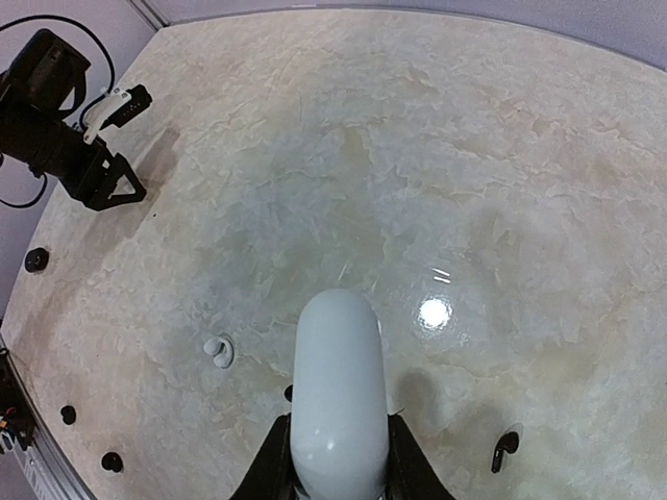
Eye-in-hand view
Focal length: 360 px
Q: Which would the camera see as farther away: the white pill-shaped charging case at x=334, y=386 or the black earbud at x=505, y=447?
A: Looks like the black earbud.
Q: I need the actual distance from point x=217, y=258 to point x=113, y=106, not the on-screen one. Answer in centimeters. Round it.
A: They're about 21 centimeters apart.
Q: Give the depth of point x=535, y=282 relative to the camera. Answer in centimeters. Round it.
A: That's 23 centimeters.
